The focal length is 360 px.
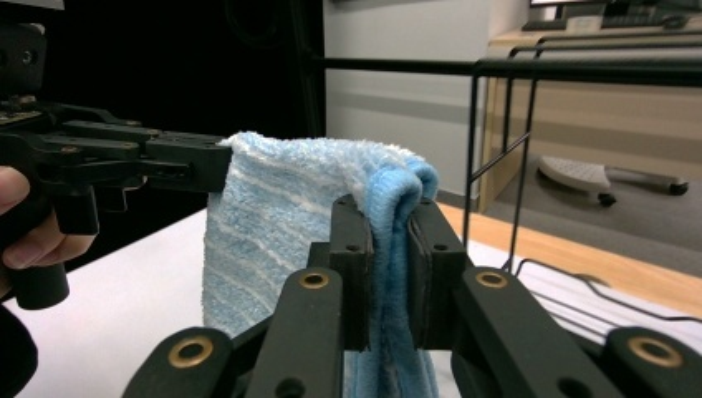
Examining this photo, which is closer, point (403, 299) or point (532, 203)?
point (403, 299)

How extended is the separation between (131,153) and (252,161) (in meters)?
0.059

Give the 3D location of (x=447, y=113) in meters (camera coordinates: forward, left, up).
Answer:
(1.531, -0.420, 0.368)

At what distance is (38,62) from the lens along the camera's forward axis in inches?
7.70

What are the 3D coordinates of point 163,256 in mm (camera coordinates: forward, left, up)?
(515, 268, -81)

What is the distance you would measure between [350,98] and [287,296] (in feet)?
6.039

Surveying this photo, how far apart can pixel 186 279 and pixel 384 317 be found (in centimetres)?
43.8

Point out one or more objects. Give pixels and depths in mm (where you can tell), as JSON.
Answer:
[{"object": "rack", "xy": [532, 166]}, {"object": "towel", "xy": [274, 224], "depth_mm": 162}]

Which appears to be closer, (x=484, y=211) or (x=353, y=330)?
(x=353, y=330)

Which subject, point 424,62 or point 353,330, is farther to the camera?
point 424,62

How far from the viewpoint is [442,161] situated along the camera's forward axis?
5.392 ft

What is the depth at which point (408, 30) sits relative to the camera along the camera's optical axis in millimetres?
1461

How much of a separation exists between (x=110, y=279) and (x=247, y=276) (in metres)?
0.414

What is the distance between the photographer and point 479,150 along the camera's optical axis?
1.523 m

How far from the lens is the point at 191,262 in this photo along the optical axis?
0.496m

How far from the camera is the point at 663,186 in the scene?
1670 mm

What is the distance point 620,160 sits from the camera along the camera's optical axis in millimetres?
1216

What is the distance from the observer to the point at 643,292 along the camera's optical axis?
40.4 centimetres
